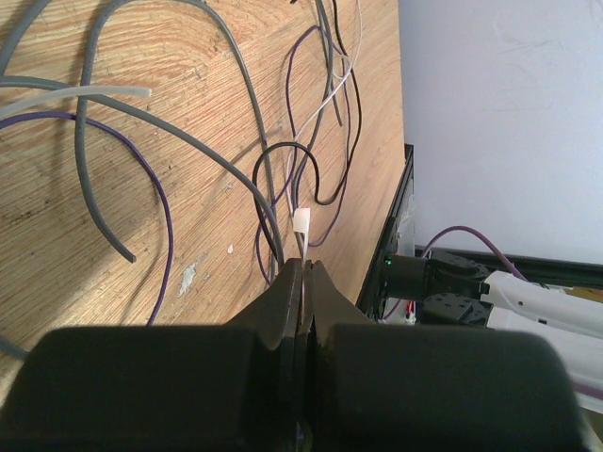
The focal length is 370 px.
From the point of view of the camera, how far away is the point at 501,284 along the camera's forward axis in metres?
0.433

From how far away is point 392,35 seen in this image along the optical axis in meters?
0.507

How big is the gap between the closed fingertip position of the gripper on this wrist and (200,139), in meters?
0.078

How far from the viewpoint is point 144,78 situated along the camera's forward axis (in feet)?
0.471

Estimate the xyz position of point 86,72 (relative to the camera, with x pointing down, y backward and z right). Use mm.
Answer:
(-51, -121, -71)

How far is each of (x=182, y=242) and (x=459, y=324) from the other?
0.279 m

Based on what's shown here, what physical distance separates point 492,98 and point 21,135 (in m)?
0.688

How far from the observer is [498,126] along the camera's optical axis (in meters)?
0.651

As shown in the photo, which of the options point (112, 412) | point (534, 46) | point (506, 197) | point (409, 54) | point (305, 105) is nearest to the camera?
point (112, 412)

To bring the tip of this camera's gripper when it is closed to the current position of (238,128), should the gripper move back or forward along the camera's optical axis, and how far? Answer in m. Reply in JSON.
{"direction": "forward", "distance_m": 0.053}

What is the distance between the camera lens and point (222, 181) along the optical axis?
0.194 meters

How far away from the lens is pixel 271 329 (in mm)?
78

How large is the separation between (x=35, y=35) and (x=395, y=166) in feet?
1.785

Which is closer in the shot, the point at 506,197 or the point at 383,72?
the point at 383,72

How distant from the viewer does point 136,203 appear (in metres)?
0.145

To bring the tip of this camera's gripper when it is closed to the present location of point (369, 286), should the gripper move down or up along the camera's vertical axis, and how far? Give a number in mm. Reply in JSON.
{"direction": "down", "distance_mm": 61}

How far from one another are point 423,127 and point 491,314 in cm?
44.0

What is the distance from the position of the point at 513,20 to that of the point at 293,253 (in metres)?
0.533

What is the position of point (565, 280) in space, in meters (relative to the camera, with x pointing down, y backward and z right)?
(0.113, -0.774, 0.560)

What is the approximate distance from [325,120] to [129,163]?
0.680ft

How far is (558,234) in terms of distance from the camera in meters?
0.738

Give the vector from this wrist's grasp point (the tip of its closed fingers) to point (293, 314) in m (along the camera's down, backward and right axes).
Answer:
(0.003, 0.062, 0.004)

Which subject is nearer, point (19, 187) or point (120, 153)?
point (19, 187)

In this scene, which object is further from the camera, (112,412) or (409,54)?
(409,54)

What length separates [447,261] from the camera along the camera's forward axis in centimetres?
49.5

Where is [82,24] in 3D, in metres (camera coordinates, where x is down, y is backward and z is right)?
(-0.066, -0.119, -0.072)

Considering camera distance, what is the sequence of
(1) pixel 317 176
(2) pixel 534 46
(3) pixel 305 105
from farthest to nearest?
(2) pixel 534 46, (1) pixel 317 176, (3) pixel 305 105
